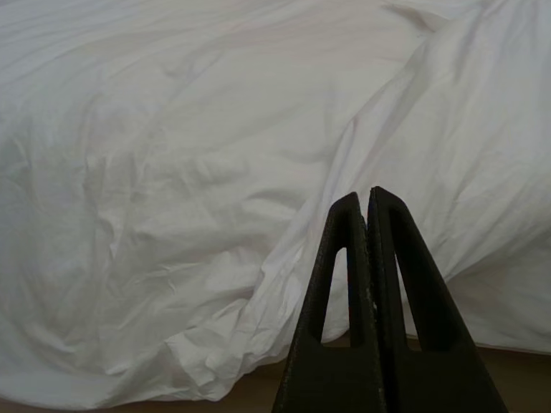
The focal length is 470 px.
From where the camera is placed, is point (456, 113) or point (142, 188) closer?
point (456, 113)

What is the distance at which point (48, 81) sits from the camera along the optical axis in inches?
24.27

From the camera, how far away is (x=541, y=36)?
0.441 metres

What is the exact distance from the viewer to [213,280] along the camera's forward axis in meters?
0.507

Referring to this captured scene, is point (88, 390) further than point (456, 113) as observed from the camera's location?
Yes

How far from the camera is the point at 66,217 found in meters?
0.584

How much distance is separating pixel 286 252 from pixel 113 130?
10.09 inches

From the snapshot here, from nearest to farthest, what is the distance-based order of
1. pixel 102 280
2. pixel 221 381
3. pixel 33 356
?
pixel 221 381 → pixel 102 280 → pixel 33 356

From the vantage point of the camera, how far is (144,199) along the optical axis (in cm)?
53.3

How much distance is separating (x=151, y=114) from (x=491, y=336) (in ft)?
1.623

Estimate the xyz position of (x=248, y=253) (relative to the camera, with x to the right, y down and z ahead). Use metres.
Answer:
(-0.026, 0.049, 0.496)

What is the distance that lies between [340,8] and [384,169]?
39.6 centimetres

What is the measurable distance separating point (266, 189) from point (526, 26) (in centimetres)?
31.2

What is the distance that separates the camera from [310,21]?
684mm

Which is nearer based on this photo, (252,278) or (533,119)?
(533,119)

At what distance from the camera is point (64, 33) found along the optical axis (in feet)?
2.340

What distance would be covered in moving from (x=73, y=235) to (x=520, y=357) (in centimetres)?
77.6

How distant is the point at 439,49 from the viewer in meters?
0.487

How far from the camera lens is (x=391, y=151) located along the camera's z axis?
43.0 cm

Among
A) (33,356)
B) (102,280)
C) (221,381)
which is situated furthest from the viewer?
(33,356)

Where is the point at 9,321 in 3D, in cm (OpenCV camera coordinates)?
(-36.6, 16.0, 68.0)

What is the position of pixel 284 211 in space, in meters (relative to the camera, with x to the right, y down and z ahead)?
(0.012, 0.005, 0.482)

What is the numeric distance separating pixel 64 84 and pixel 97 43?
0.349ft
